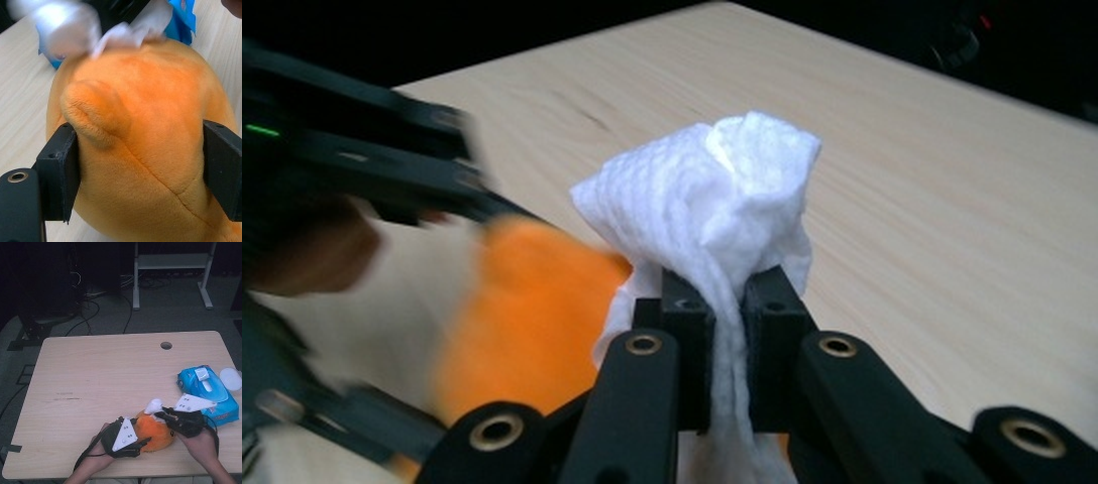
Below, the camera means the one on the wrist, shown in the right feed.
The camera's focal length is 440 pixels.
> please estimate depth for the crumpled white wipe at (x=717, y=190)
8.6 centimeters
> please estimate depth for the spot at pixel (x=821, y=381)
6.1 centimeters
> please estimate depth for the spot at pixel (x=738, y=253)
8.6 centimeters
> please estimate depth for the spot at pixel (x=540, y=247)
11.1 centimeters
